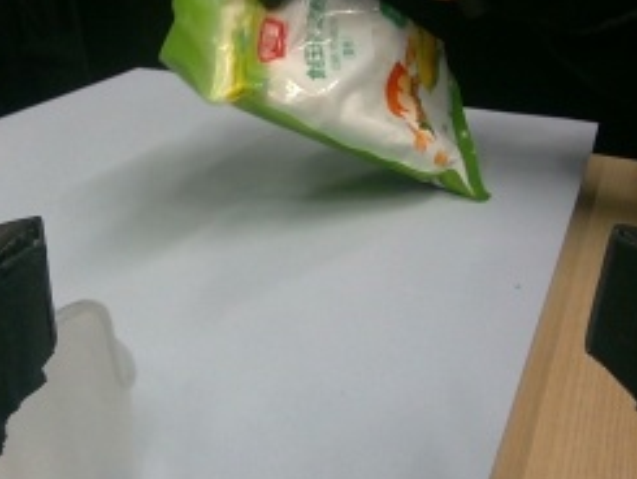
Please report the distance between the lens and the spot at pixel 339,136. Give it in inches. 13.2 inches
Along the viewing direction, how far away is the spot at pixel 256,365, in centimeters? 24.1 centimeters
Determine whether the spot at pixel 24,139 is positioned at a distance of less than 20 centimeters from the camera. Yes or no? no
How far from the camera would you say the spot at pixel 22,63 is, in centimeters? 189.5 centimeters
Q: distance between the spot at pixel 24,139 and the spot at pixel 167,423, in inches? 14.4 inches
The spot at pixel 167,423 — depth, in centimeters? 21.3 centimeters
